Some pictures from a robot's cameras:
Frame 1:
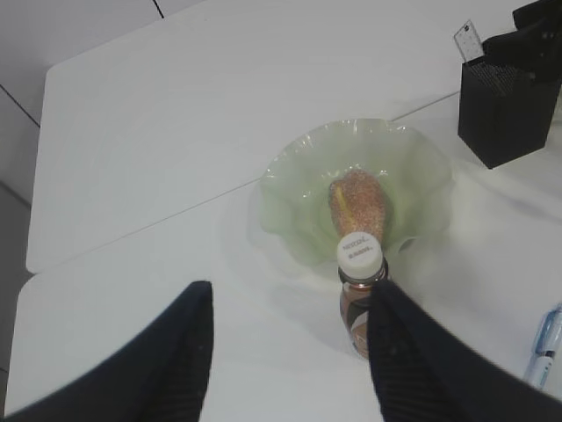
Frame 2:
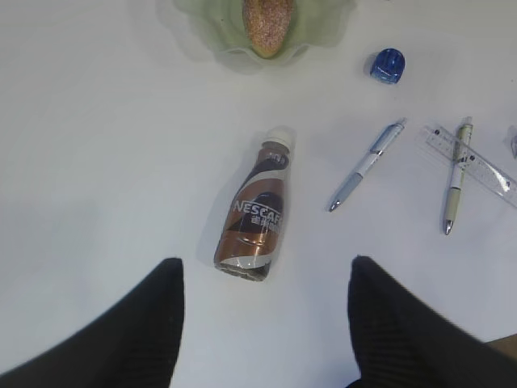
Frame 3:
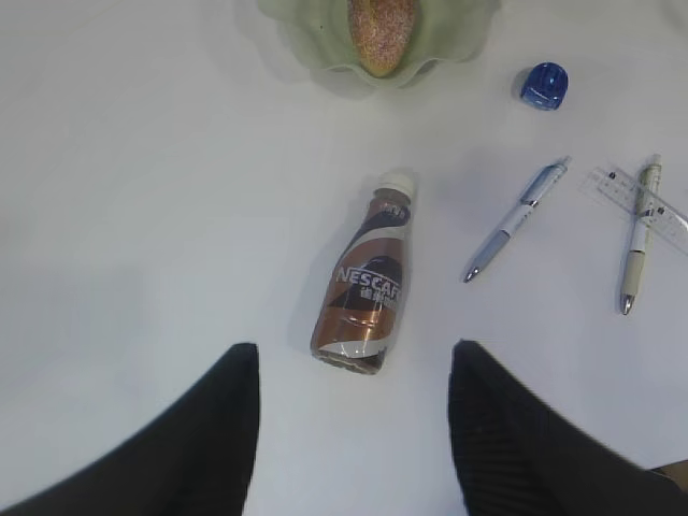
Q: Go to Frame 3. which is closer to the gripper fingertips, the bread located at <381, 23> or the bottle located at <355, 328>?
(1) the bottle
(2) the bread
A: 1
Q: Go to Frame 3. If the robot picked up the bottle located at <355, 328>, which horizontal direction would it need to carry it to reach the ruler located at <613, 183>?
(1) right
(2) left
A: 1
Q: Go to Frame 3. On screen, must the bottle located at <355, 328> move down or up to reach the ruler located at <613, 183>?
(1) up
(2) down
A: 1
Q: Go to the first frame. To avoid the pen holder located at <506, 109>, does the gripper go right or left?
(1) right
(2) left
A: 2
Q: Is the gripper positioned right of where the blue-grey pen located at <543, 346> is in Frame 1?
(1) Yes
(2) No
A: 2
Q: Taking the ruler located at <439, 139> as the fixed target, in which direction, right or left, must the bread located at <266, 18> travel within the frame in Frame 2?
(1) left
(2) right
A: 2
